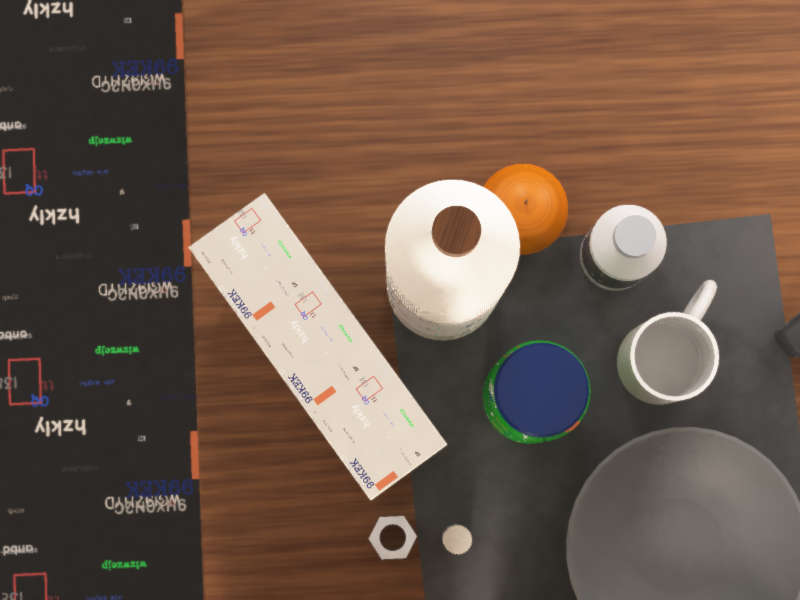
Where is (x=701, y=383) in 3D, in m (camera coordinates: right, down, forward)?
(0.226, 0.062, 1.283)

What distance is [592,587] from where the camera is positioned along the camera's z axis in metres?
1.301

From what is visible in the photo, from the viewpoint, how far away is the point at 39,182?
231.2 cm

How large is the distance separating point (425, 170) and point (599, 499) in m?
0.291

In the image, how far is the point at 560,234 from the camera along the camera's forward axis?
4.444ft

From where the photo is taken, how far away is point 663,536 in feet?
4.354

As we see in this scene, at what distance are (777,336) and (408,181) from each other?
313mm

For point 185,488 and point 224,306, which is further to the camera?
point 185,488

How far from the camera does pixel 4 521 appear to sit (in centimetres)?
226.7

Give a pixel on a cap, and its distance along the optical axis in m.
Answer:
[457,539], 1.305 m

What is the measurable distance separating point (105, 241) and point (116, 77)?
0.737 ft

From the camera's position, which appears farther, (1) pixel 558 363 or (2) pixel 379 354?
(1) pixel 558 363

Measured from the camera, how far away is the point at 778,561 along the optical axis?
1304mm

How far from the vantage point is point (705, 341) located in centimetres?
129.0

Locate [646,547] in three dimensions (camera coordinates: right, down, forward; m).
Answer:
(0.191, 0.191, 1.326)

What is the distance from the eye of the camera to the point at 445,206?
1076mm

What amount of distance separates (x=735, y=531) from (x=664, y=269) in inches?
8.30

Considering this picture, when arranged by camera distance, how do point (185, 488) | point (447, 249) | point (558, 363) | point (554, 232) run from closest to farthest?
point (447, 249)
point (558, 363)
point (554, 232)
point (185, 488)

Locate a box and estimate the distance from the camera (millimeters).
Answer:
[317,346], 1069 millimeters
